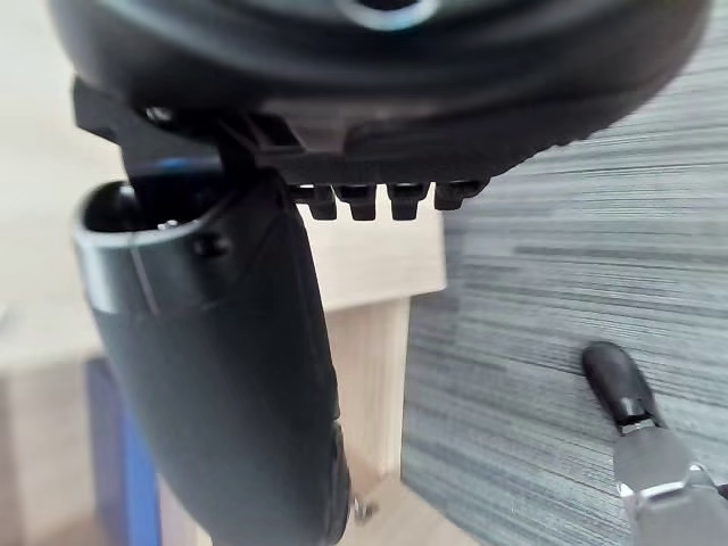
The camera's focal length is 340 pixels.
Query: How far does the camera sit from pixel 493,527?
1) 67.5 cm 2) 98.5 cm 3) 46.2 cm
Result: 1)
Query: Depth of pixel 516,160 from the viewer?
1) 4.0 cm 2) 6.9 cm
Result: 2)
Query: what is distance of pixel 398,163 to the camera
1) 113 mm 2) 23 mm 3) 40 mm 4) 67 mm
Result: 4)
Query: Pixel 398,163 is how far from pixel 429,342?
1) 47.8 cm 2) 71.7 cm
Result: 2)
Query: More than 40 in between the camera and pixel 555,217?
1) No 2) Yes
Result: 1)
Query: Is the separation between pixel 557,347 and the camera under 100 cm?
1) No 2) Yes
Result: 2)
